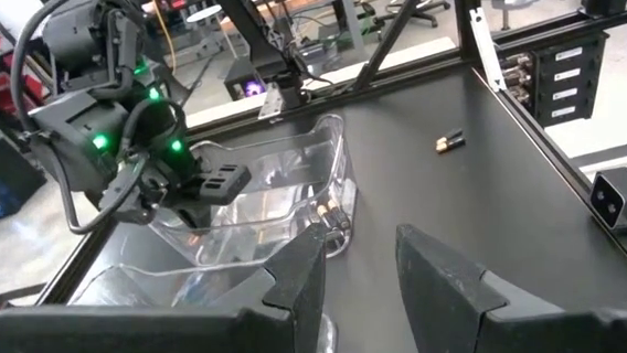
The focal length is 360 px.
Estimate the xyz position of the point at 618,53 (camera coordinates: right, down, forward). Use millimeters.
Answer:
(1830, -739, 2051)

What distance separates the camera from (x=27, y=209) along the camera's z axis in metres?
3.198

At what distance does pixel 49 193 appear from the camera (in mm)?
3344

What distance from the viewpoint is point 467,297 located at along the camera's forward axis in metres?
0.061

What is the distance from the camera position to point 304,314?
69 mm

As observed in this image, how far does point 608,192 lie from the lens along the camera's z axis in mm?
355

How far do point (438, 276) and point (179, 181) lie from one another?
378 millimetres

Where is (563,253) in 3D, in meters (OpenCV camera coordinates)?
(0.262, 0.080, 0.358)

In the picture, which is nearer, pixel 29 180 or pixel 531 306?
pixel 531 306

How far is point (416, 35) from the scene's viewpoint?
3.117 m

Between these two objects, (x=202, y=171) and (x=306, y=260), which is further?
(x=202, y=171)

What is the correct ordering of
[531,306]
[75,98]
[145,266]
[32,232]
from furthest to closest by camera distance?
[32,232] > [145,266] > [75,98] > [531,306]

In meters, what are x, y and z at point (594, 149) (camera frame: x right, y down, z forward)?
(1.266, -0.122, 1.543)

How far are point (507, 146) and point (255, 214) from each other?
0.397m

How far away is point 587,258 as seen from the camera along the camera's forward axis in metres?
0.345

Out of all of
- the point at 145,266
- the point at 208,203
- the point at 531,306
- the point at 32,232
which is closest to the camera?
the point at 531,306

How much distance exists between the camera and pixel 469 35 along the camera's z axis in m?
0.694

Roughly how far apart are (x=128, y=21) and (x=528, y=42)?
0.678 meters

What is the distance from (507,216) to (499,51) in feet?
1.384

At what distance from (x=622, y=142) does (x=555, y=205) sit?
157.2 cm

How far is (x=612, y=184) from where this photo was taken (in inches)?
13.73

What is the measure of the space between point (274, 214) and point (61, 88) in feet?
1.027
